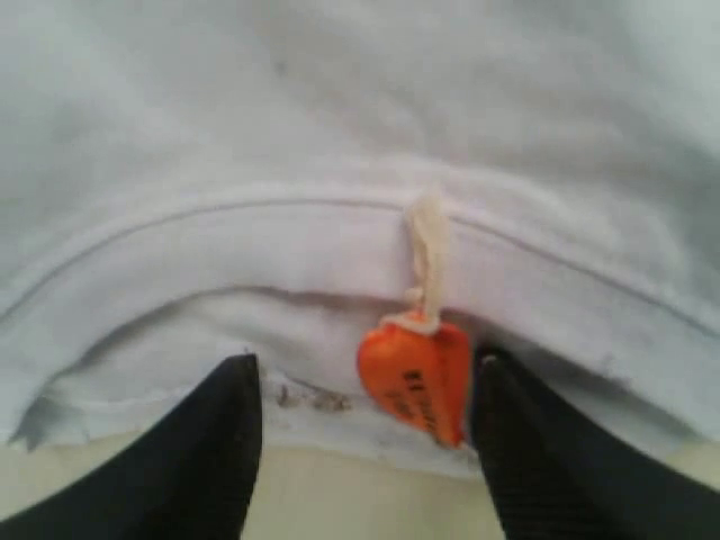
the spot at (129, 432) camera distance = 0.147 metres
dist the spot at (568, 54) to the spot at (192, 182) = 0.073 metres
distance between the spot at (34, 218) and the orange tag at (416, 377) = 0.087 metres
